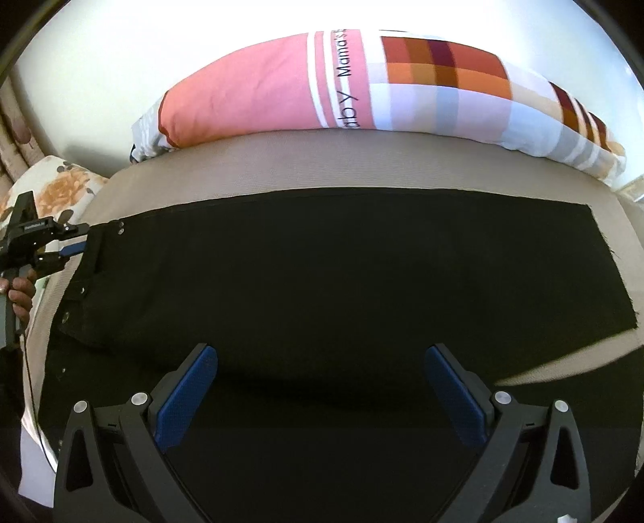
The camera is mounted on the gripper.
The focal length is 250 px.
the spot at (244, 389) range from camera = 5.9 inches
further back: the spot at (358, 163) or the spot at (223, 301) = the spot at (358, 163)
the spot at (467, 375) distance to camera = 3.0 inches
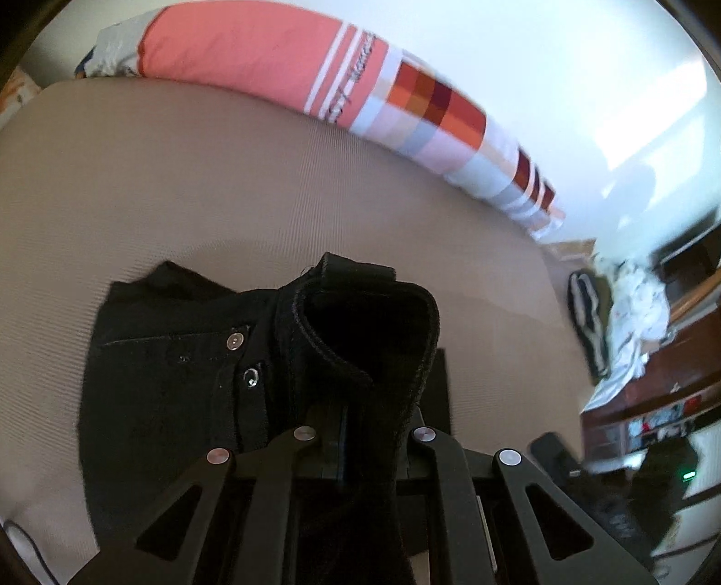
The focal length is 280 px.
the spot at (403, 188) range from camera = 15.2 inches
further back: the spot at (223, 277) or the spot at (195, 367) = the spot at (223, 277)
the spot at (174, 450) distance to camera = 4.3 inches
